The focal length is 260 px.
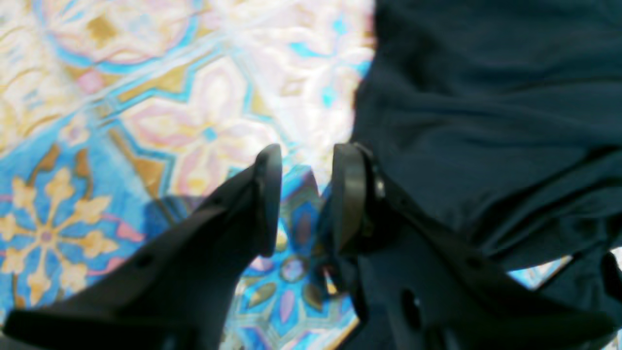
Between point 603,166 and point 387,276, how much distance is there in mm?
196

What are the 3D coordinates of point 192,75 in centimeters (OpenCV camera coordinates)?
(-6.8, -5.6, 14.5)

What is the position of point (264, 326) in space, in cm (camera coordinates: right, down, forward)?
(-2.8, 8.2, 14.6)

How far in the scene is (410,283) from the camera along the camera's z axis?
7.5 cm

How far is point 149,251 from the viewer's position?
0.202 feet

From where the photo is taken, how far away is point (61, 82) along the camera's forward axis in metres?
0.130

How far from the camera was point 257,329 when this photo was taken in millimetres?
145

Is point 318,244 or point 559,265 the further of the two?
point 559,265

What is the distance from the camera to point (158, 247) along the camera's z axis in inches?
2.47

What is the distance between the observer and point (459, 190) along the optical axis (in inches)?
6.52

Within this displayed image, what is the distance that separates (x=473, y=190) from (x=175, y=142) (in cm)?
17.9

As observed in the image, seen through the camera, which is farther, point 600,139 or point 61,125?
point 600,139

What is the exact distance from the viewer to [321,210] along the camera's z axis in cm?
15.6

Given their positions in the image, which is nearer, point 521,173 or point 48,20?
point 48,20

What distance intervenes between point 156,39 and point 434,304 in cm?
17.4

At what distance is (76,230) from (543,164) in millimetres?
276

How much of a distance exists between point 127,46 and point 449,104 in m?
0.187

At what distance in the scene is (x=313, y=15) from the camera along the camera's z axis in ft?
0.530

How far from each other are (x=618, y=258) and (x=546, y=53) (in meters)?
0.150

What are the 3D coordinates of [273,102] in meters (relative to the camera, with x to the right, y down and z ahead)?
(-0.025, -0.044, 0.154)

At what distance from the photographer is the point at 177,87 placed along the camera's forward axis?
0.143 metres
